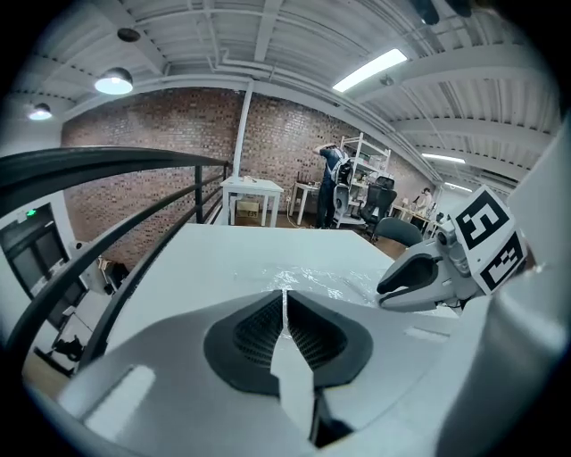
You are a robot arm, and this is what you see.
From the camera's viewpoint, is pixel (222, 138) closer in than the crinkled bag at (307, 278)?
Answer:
No
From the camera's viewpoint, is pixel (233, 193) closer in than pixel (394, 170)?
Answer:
Yes
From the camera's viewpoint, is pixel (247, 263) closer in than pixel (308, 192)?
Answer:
Yes
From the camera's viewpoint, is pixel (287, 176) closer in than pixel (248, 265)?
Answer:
No
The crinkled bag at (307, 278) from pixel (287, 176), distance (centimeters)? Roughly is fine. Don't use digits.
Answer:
Two hundred seventy-three centimetres
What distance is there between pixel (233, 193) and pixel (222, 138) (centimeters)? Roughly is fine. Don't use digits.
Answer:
One hundred sixty-four centimetres
